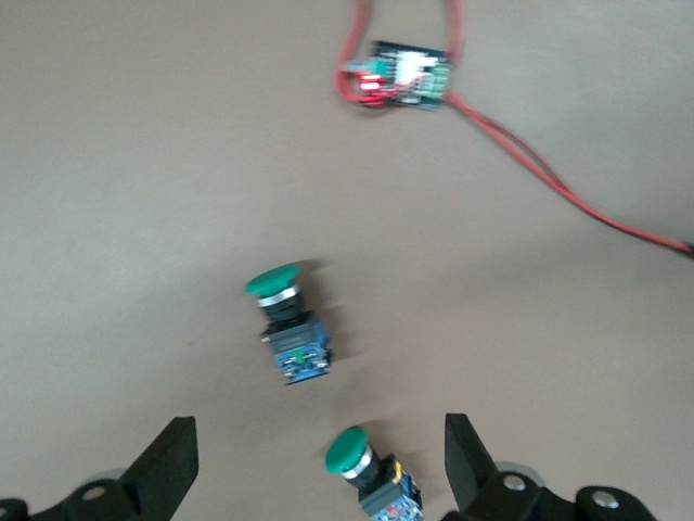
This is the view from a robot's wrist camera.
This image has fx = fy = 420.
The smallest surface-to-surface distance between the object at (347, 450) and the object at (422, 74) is 23.4cm.
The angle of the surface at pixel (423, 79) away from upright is 86°.
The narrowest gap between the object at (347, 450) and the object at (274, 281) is 12.3cm.
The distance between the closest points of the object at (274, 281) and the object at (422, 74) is 12.6cm.
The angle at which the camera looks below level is 78°.
